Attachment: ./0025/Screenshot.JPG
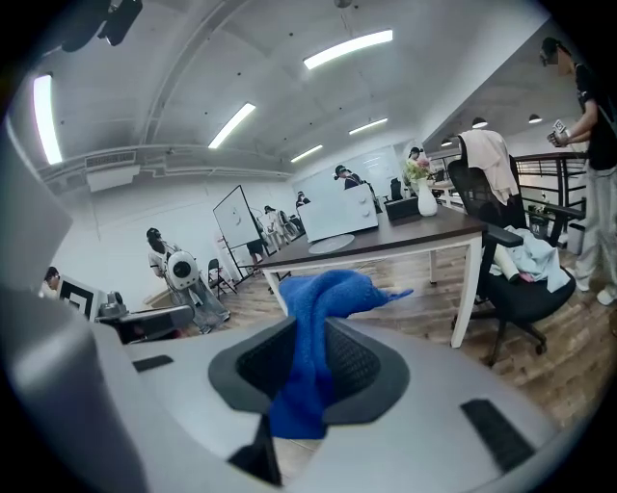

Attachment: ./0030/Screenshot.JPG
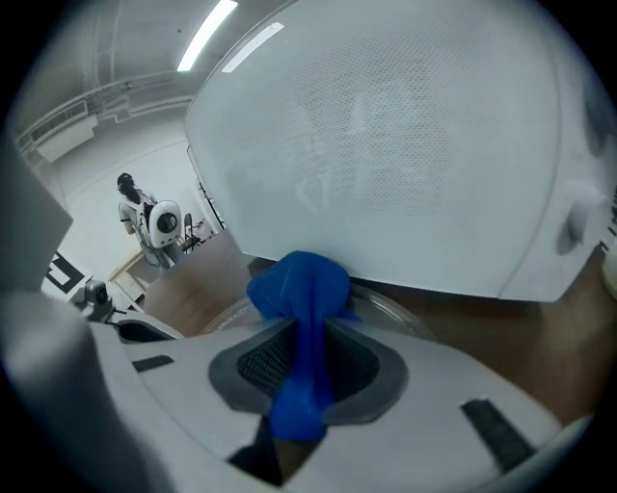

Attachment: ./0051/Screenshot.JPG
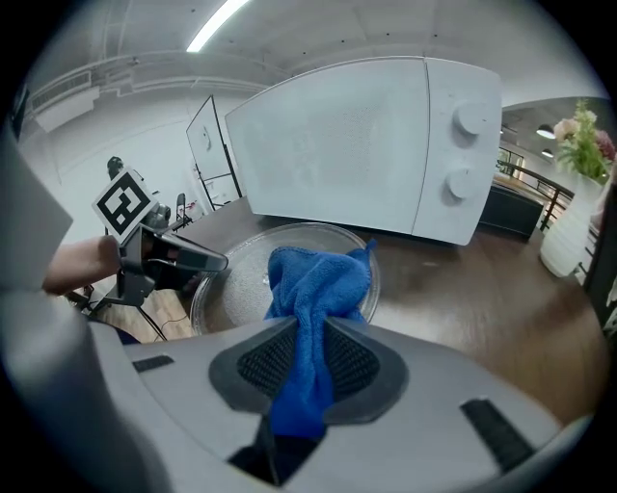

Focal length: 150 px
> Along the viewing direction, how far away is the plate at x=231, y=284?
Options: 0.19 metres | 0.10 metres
0.19 metres
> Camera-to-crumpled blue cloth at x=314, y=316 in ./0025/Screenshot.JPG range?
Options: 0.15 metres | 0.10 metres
0.10 metres
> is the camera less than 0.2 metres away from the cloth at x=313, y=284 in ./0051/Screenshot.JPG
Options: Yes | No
Yes
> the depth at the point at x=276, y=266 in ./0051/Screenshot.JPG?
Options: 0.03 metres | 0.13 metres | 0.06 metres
0.13 metres
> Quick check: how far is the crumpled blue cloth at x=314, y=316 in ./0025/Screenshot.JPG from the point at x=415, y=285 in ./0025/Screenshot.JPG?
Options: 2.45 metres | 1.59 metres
1.59 metres
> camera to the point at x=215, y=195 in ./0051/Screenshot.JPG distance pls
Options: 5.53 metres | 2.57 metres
2.57 metres
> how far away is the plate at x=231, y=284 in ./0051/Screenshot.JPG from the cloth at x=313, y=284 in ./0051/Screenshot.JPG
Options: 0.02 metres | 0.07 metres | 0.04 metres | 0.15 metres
0.15 metres
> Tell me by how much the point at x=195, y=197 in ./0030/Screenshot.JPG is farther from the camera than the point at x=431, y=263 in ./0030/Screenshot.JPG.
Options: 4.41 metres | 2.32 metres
2.32 metres
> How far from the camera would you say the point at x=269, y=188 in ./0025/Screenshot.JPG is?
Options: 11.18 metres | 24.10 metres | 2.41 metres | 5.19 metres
5.19 metres
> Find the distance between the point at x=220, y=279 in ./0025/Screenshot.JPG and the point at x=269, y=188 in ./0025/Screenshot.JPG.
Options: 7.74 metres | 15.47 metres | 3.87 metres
3.87 metres
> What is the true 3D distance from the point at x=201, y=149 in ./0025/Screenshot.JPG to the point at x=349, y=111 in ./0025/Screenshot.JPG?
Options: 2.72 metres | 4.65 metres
4.65 metres
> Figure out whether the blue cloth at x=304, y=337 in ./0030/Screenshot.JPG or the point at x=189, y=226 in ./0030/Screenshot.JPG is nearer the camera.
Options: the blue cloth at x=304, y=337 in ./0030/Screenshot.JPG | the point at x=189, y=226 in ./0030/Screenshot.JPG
the blue cloth at x=304, y=337 in ./0030/Screenshot.JPG
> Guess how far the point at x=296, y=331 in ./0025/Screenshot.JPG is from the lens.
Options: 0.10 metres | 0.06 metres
0.10 metres
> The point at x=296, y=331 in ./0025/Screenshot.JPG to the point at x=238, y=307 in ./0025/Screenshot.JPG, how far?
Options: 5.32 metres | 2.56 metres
2.56 metres
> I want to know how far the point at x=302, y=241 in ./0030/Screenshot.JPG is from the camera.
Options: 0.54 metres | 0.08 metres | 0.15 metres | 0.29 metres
0.15 metres
